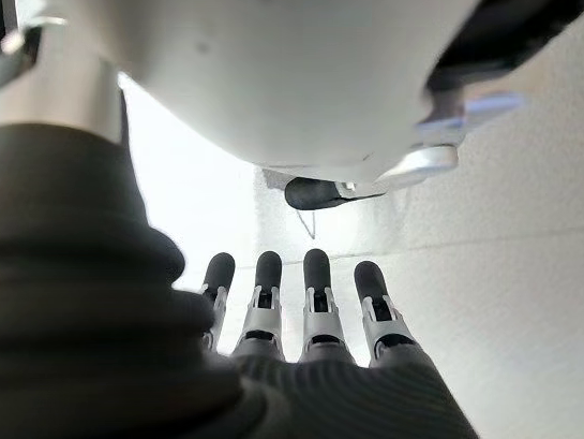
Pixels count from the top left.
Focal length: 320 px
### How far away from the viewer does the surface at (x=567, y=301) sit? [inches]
About 20.7 inches from the camera.

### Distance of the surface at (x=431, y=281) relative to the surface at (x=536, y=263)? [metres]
0.167 metres or so.

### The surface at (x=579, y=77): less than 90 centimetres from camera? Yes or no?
Yes

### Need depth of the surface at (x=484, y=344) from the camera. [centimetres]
53.2 centimetres from the camera.

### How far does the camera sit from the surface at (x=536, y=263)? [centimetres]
Roughly 52.7 centimetres.

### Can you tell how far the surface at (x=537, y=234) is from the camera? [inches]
Approximately 20.8 inches.

